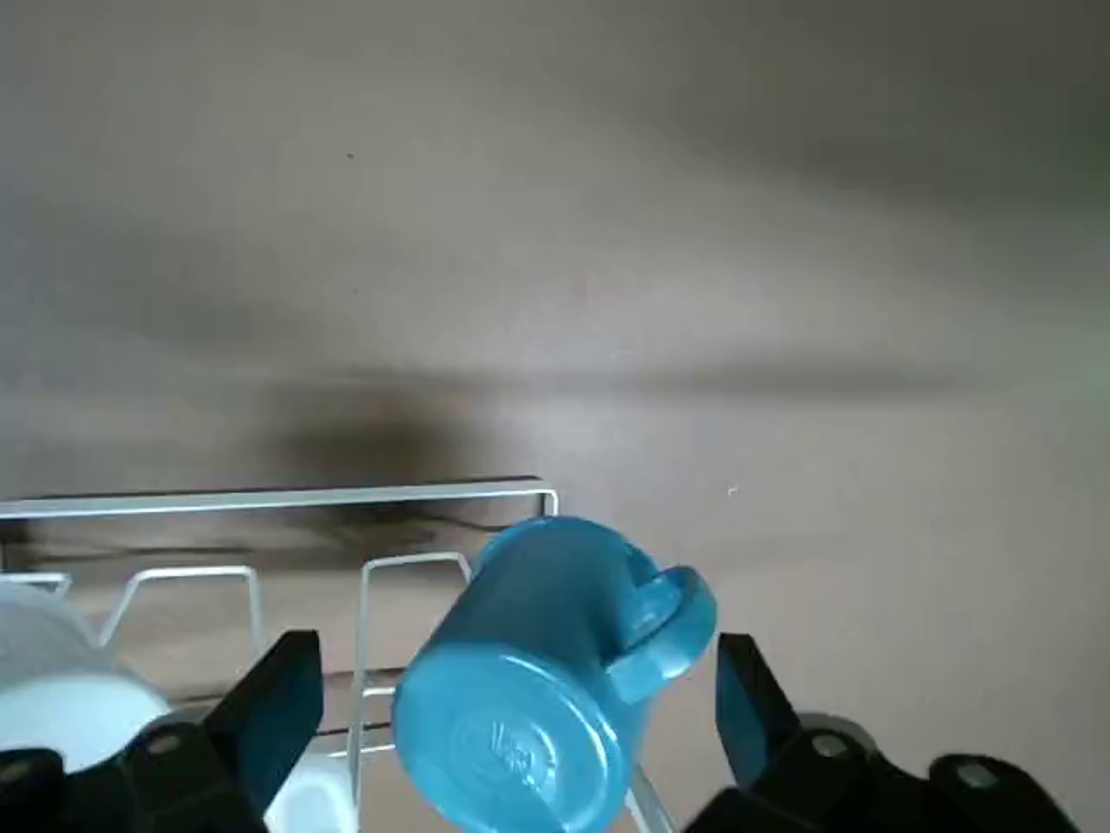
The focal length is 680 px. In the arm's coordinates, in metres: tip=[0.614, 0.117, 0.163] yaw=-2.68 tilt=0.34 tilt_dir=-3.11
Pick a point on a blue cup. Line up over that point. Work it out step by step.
Blue cup: pixel (540, 696)
Going straight down, the gripper lands at: (510, 615)
Gap right in the picture ≈ 0.004 m
Gap up in the picture ≈ -0.015 m
Picture right, in the arm's axes = (cos(yaw), sin(yaw)) = (cos(-2.68), sin(-2.68)) = (-0.895, -0.445)
Picture up, in the arm's axes = (-sin(yaw), cos(yaw)) = (0.445, -0.895)
Move = gap right × picture right + gap up × picture up = 0.004 × (-0.895, -0.445) + (-0.015) × (0.445, -0.895) = (-0.010, 0.012) m
New position = tip + move = (0.614, 0.117) + (-0.010, 0.012) = (0.604, 0.129) m
Length of the move = √((-0.010)² + 0.012²) = 0.016 m
Lined up to begin with (within 0.02 m)? 0.016 < 0.02, so yes
